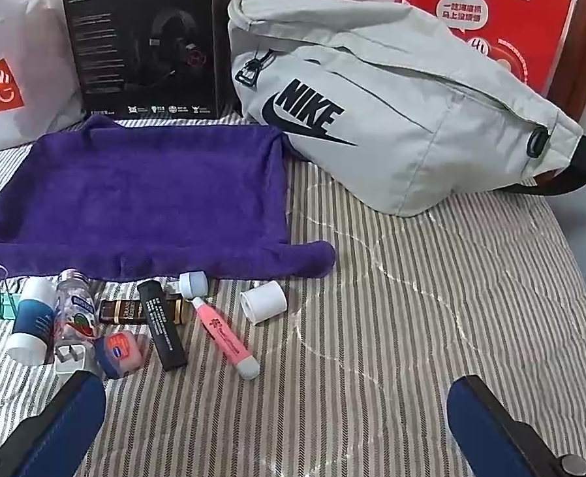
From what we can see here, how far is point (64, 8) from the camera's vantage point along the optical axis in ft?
1.351

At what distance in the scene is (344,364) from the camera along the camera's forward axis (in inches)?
12.39

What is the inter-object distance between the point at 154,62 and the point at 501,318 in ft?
1.713

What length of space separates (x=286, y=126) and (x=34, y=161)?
330 mm

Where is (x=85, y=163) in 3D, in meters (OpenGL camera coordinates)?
(-0.269, 0.102, -0.470)

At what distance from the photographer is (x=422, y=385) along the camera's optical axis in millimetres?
305

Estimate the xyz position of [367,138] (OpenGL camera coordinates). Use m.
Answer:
(0.075, 0.100, -0.392)

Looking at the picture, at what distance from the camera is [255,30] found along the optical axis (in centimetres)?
42.4

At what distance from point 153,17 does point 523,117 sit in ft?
1.456

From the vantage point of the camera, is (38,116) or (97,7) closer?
(97,7)

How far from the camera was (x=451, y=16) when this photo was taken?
0.419 meters

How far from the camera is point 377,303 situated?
1.173ft

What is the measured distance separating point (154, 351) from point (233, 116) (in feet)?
1.233

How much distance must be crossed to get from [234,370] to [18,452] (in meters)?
0.253

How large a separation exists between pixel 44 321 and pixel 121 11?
392mm

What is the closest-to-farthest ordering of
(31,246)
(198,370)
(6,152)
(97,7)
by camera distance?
(198,370)
(31,246)
(97,7)
(6,152)

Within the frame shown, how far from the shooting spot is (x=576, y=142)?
1.114 ft

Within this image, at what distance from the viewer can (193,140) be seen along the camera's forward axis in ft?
1.571

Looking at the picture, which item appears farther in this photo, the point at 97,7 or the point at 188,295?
the point at 97,7

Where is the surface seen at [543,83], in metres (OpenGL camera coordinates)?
(0.364, 0.228, -0.472)

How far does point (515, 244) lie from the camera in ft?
1.395

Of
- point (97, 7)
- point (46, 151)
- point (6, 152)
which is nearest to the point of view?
point (97, 7)

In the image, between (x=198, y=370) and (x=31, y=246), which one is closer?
(x=198, y=370)
